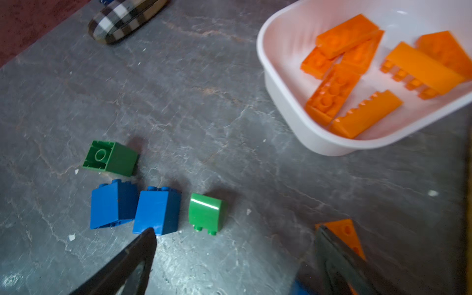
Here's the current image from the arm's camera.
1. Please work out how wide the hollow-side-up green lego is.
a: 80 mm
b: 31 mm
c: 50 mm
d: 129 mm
b: 31 mm
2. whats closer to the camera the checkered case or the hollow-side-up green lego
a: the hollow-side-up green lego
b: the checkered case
a: the hollow-side-up green lego
